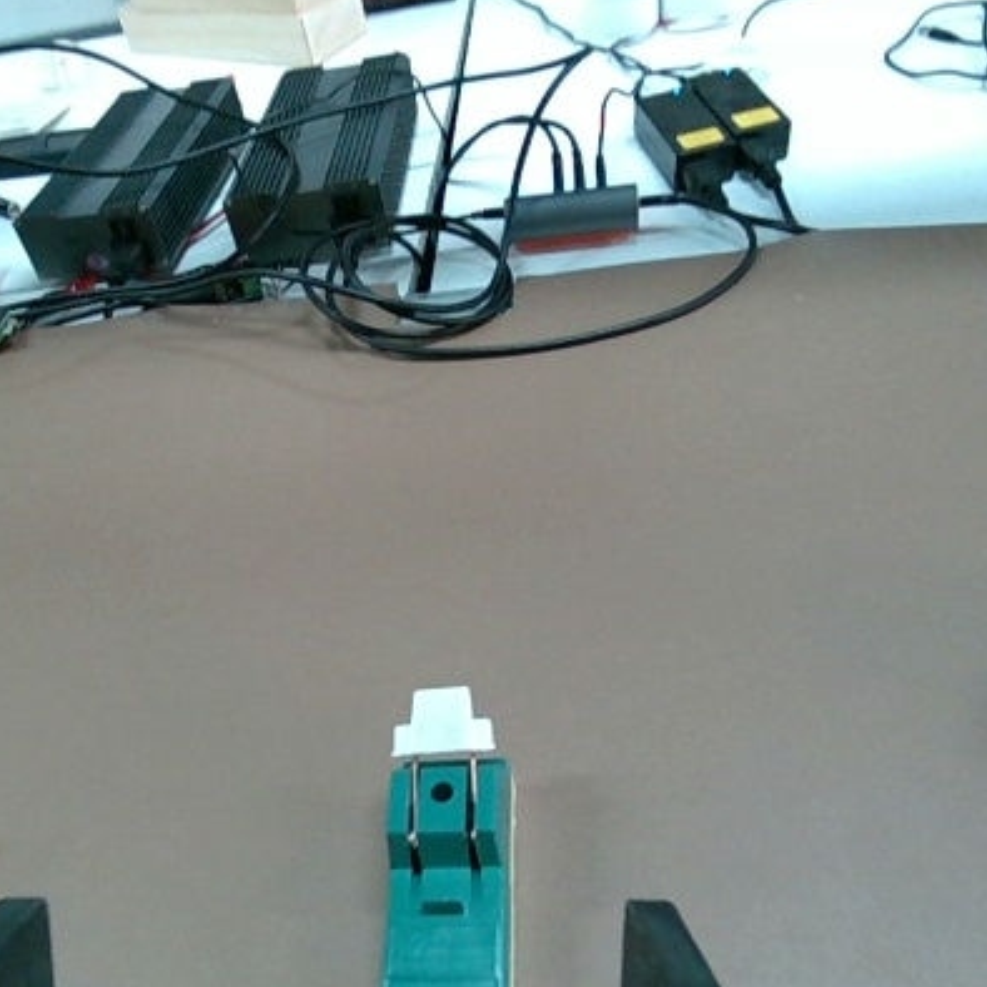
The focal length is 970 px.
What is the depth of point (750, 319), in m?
0.590
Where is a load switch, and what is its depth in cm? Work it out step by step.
Location: (447, 928)
Opposite edges: (389, 891), (512, 891)
Size in pixels = 512 - 389 = 123 px
Physical size ≈ 4.5 cm
Depth = focal length * physical size / size in pixels = 970 * 4.5 / 123 = 35.5 cm
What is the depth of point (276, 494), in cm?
56.3
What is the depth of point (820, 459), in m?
0.503
